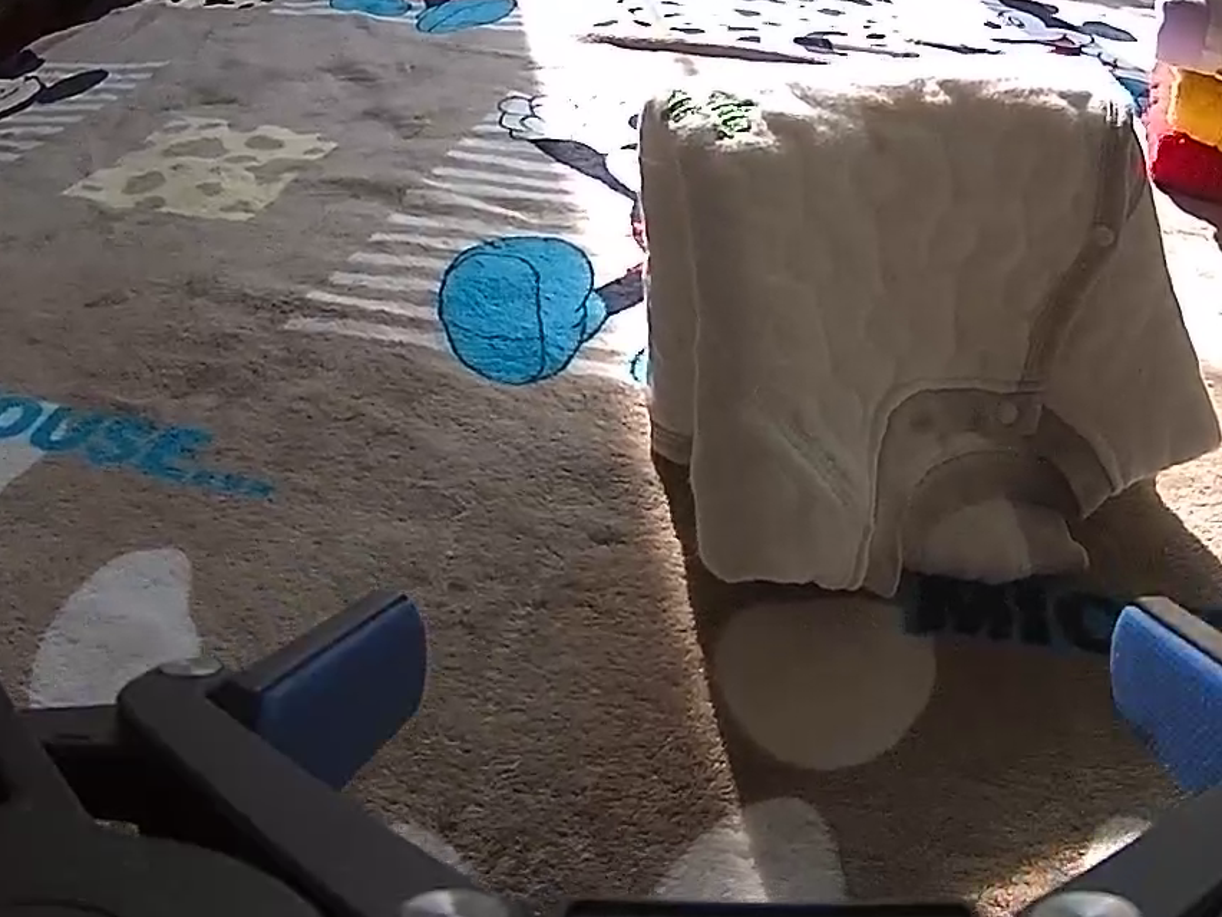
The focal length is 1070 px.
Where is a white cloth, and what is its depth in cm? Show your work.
Position in the image: (912, 317)
Opposite edges: (650, 352), (1173, 291)
Size in pixels = √((1173 - 650)² + (352 - 291)²) = 527 px
Real size ≈ 20.7 cm
Depth = focal length · real size / size in pixels = 1070 · 20.7 / 527 = 42.0 cm
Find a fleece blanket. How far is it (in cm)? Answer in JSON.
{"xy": [235, 310], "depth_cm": 47.1}
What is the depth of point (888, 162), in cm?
38.9
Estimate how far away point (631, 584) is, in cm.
36.3
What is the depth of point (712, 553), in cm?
32.8
